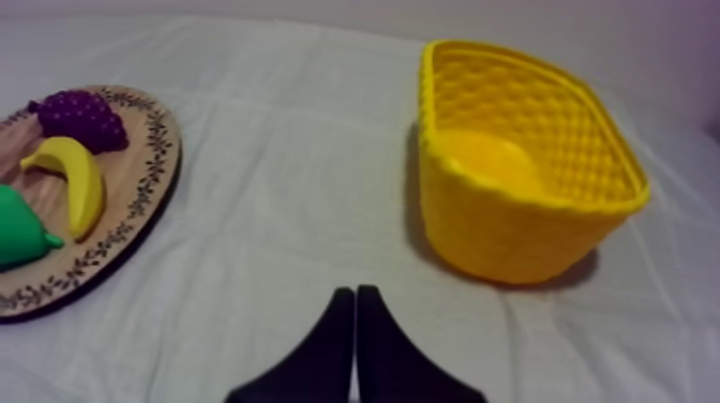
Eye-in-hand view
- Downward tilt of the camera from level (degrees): 47
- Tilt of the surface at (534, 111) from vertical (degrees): 12
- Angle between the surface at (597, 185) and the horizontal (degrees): 77
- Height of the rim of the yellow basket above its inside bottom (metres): 0.101
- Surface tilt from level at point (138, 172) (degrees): 11
